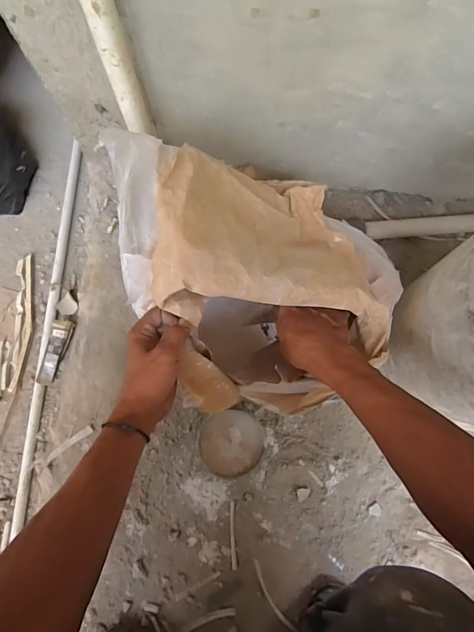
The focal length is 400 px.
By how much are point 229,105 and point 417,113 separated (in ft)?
0.857

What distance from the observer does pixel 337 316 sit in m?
0.518

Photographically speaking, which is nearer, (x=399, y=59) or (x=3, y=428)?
(x=399, y=59)

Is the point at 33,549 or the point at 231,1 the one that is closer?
the point at 33,549

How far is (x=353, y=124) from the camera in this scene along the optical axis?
57.9cm

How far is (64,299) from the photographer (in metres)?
0.726

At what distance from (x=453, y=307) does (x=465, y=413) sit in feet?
0.507

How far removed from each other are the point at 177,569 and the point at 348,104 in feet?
2.388

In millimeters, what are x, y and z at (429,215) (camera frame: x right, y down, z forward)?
(362, -189, 741)

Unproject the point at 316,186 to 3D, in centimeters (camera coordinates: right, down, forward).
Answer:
(11.6, -18.8, 57.2)

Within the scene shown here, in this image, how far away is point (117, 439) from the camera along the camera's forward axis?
0.391 metres

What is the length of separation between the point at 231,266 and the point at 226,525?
0.431m

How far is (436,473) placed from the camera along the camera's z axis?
34.4 cm

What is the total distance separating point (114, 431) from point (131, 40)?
448 millimetres

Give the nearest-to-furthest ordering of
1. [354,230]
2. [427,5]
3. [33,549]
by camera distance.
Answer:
[33,549] < [427,5] < [354,230]

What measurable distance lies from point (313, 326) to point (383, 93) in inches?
12.68

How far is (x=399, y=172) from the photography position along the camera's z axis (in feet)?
2.236

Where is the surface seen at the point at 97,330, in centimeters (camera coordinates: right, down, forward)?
(-24.1, 2.5, 68.0)

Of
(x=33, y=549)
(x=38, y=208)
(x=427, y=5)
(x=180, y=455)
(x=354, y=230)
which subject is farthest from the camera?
(x=38, y=208)

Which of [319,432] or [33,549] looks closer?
[33,549]

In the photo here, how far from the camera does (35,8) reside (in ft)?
1.455

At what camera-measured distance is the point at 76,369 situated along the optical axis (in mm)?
676

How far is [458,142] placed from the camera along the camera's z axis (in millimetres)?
595
